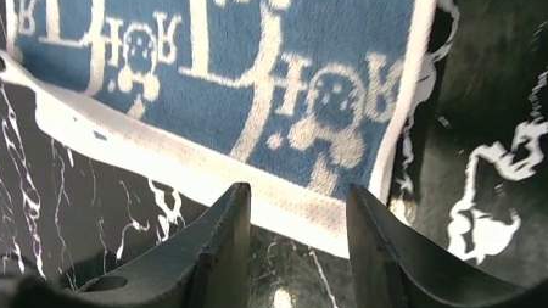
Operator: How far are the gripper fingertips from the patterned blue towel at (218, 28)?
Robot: 3.6 inches
